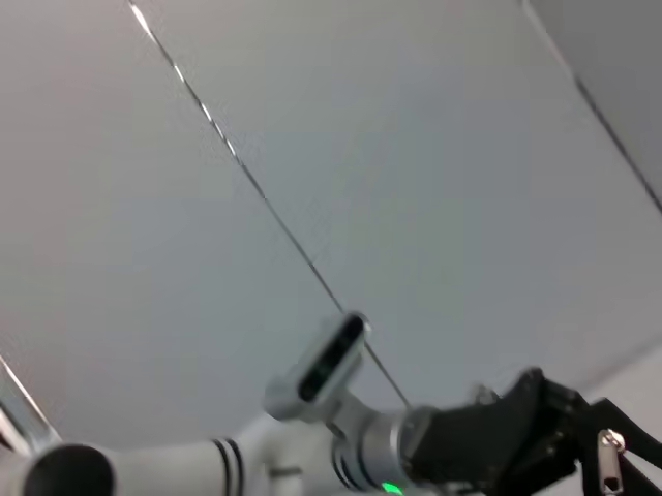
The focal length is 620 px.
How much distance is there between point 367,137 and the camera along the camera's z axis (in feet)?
2.62

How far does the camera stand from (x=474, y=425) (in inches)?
15.22

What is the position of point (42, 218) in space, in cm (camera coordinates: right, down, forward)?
(-36.6, -3.9, 78.4)

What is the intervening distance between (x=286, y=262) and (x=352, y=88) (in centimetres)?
23.8

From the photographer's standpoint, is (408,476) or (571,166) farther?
(571,166)

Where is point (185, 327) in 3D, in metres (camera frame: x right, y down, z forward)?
(-0.193, 0.098, 0.795)

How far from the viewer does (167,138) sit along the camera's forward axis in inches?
31.06

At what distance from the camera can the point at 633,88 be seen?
75.6 centimetres

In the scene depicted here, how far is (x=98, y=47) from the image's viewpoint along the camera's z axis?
2.573ft

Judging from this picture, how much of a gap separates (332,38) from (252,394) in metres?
0.46

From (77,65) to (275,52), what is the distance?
246 millimetres

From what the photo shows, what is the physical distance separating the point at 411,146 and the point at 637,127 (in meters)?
0.28

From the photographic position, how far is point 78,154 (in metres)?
0.78

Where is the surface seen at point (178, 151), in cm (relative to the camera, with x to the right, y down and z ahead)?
(-20.0, -12.4, 79.0)

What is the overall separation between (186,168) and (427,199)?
308 millimetres

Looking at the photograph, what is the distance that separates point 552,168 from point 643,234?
14.4 cm

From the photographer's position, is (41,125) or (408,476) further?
(41,125)

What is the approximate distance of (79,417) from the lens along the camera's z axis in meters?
0.79

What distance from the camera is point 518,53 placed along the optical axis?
806mm

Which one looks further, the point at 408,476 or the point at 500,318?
the point at 500,318

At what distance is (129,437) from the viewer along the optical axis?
796 mm
